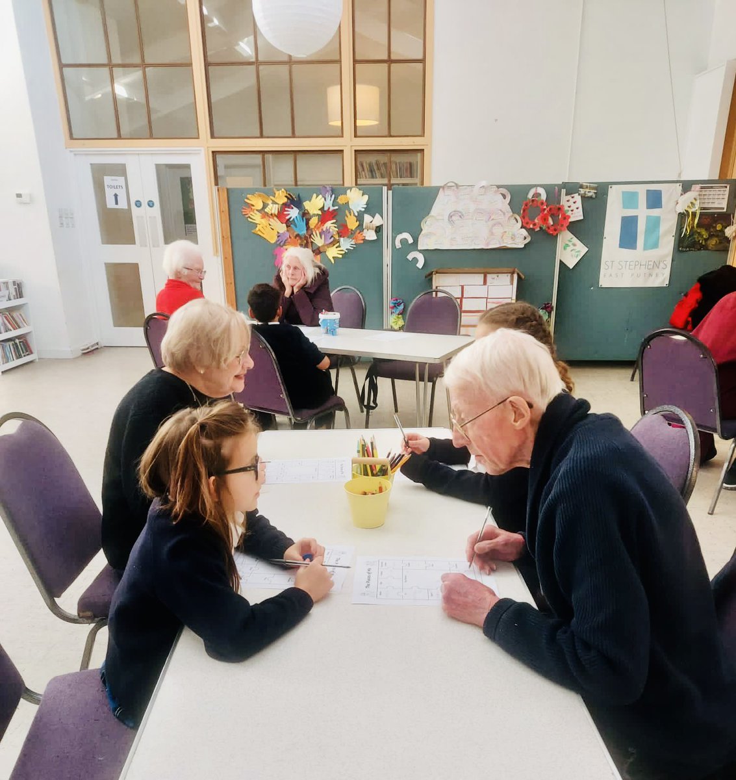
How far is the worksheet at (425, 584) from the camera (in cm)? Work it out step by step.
Edge pixels: (353, 581), (496, 585)
True size ~ 26.9 cm
Apparent size = sqrt((496 - 353)**2 + (585 - 581)**2) = 143 px
Focal length ~ 540 px
Depth = focal length * true size / apparent size = 540 * 26.9 / 143 = 101.6 cm
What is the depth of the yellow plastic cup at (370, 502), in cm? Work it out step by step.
Edge pixels: (367, 476), (367, 529)
True size ~ 11.6 cm
Apparent size = 529 - 476 = 53 px
Depth = focal length * true size / apparent size = 540 * 11.6 / 53 = 118.2 cm
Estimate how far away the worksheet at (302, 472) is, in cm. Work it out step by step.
Edge pixels: (264, 472), (351, 470)
True size ~ 24.1 cm
Apparent size = sqrt((351 - 264)**2 + (472 - 470)**2) = 87 px
Depth = focal length * true size / apparent size = 540 * 24.1 / 87 = 149.6 cm
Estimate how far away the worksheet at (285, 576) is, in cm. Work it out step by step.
Edge pixels: (237, 568), (350, 568)
True size ~ 22.1 cm
Apparent size = 350 - 237 = 113 px
Depth = focal length * true size / apparent size = 540 * 22.1 / 113 = 105.6 cm
